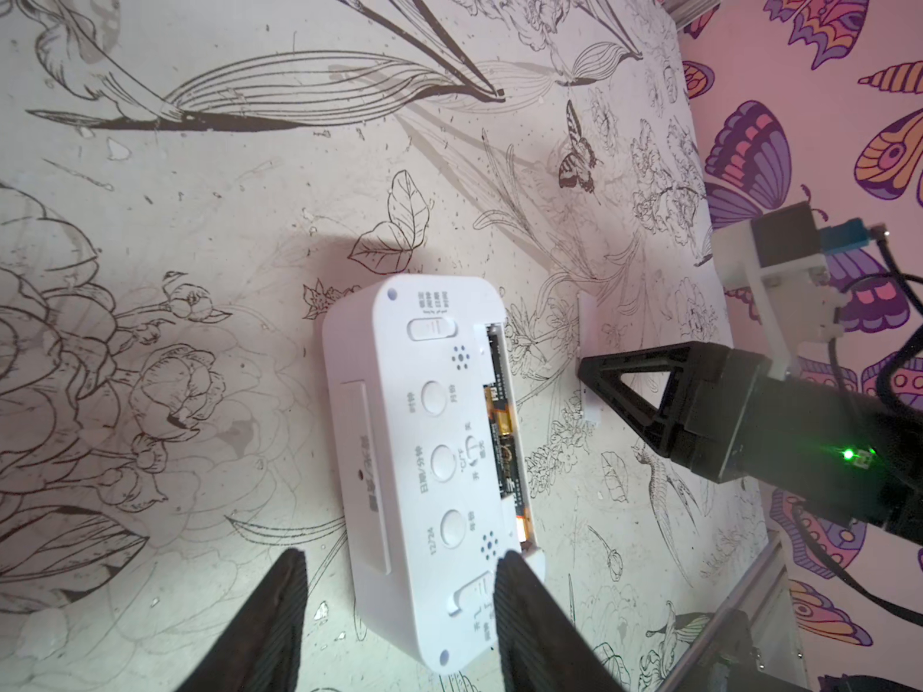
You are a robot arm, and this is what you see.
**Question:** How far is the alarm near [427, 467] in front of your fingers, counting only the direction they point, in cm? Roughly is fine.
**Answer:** about 5 centimetres

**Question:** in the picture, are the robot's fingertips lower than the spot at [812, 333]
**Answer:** yes

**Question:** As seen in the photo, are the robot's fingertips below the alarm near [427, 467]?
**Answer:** yes

